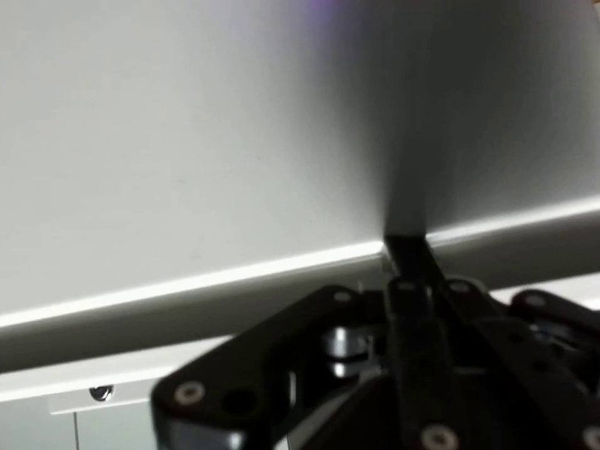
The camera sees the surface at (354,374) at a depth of 123 millimeters.
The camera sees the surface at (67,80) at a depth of 215 millimeters.
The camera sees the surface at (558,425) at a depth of 71 millimeters.
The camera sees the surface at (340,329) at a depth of 114 millimeters.
